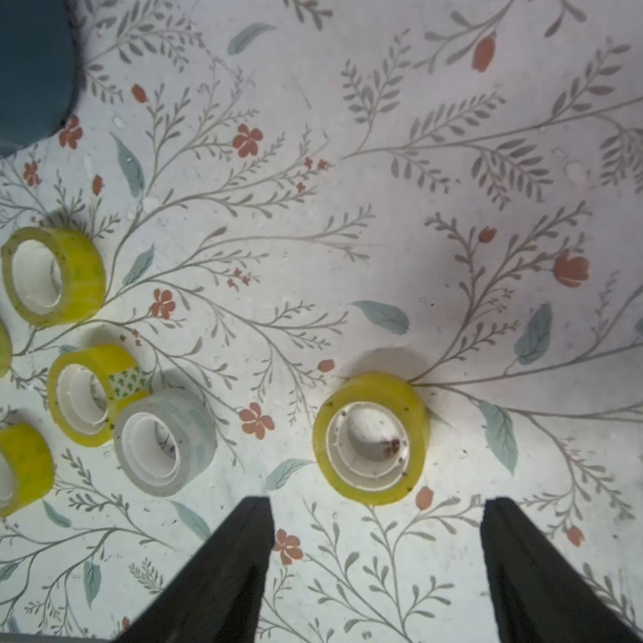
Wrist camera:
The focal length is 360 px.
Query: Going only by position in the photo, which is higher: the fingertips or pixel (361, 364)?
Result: Pixel (361, 364) is higher in the photo.
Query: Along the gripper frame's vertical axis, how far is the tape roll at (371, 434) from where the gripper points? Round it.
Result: It's 3 cm down.
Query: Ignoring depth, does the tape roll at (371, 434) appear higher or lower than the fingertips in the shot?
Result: The tape roll at (371, 434) is higher in the shot.
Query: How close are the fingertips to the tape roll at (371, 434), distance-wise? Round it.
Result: Estimated at 7 cm.
